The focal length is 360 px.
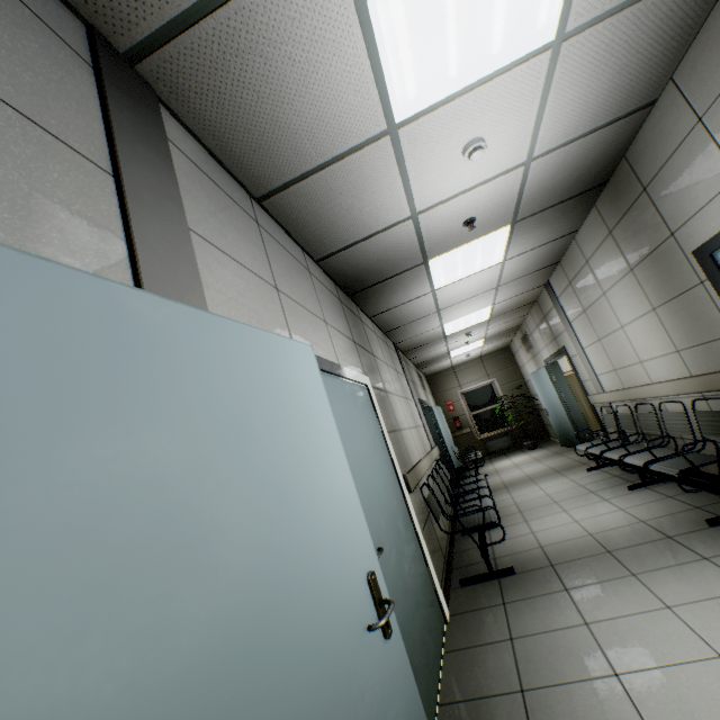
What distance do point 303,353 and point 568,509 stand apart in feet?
15.4

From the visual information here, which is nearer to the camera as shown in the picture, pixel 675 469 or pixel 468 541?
pixel 675 469

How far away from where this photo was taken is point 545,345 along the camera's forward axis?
818cm

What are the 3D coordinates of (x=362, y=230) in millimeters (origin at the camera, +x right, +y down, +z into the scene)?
(24, -1131, 3135)

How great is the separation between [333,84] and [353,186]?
76 cm

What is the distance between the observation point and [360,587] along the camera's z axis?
128 centimetres

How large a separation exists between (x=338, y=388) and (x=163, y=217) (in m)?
1.56

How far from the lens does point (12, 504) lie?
0.52 metres

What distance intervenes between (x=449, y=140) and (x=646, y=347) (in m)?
3.55

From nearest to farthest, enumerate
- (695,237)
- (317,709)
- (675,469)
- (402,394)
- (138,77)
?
(317,709) < (138,77) < (695,237) < (675,469) < (402,394)

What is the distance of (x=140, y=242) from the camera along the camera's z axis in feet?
3.72

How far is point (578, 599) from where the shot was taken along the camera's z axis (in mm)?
2688

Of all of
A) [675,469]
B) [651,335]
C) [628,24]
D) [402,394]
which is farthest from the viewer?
[402,394]

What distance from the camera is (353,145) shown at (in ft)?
7.38

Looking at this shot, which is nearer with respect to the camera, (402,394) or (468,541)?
(468,541)

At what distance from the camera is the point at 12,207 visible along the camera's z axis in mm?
821

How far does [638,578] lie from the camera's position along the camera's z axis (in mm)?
2688

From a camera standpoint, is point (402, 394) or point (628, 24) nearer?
point (628, 24)

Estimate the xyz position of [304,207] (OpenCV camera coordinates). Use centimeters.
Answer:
(-41, -111, 263)

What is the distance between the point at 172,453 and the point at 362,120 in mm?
2115

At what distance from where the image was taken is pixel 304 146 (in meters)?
2.14

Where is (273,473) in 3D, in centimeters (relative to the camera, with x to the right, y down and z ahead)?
(-26, 34, 109)

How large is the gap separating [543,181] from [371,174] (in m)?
1.83
